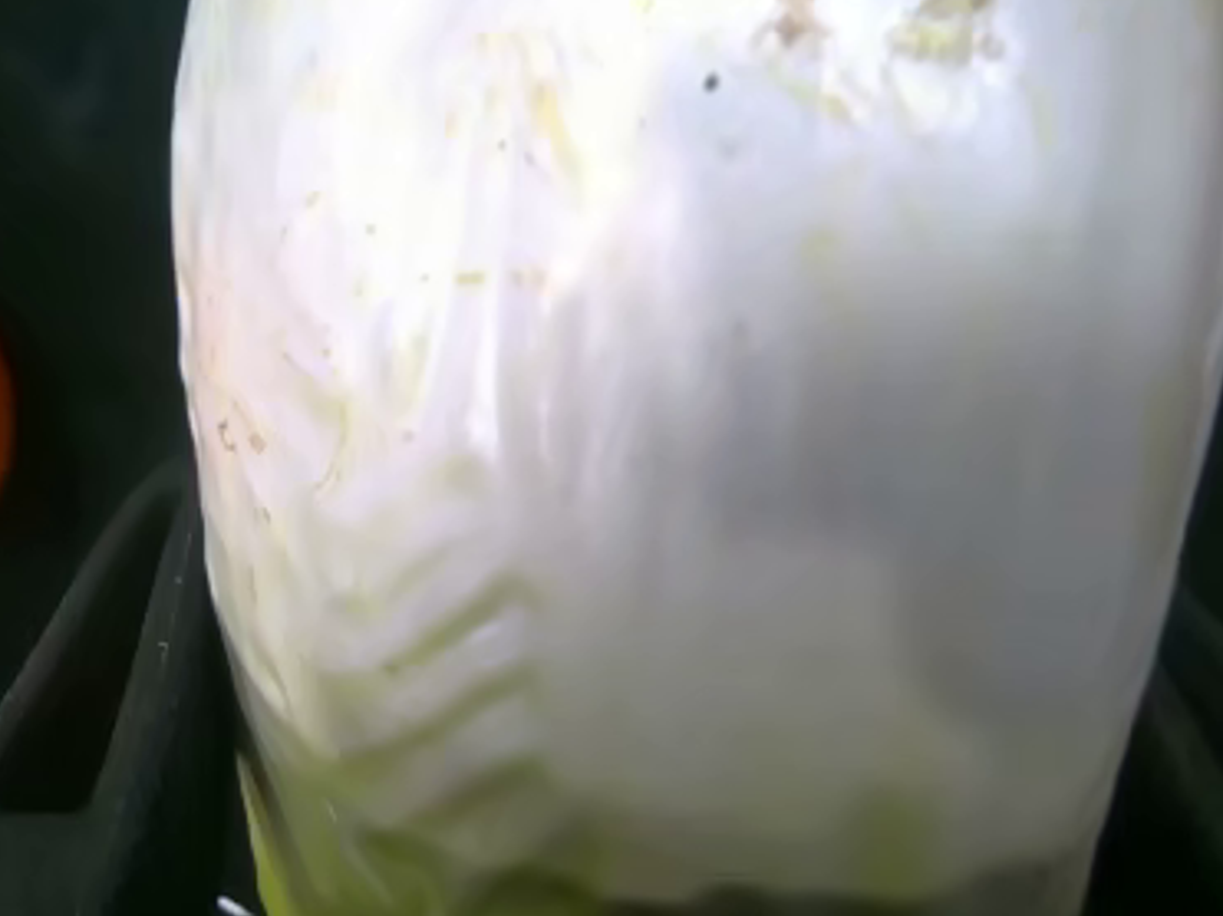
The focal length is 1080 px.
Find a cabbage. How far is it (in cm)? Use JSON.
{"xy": [716, 489], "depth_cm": 6.5}
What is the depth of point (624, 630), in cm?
6.8
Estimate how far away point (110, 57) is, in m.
0.183
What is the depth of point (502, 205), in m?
0.064
